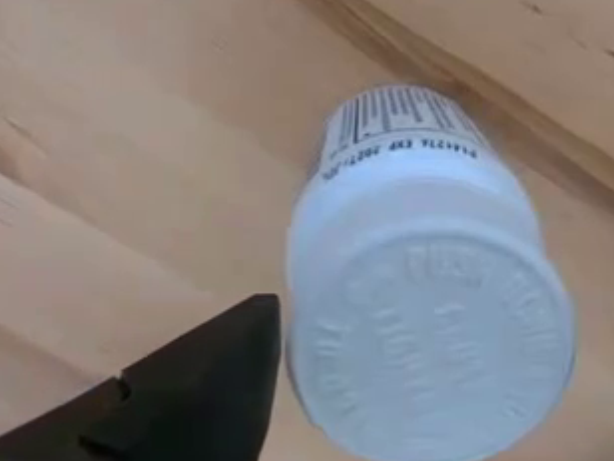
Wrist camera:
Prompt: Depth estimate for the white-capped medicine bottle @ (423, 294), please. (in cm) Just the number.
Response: 8.8

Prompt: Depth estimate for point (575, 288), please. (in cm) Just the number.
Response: 18.7

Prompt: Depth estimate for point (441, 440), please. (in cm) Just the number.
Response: 9.4

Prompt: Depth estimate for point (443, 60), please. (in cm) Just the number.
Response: 16.7

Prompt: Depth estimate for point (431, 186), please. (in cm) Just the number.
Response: 9.5

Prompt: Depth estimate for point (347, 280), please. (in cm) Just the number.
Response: 8.8

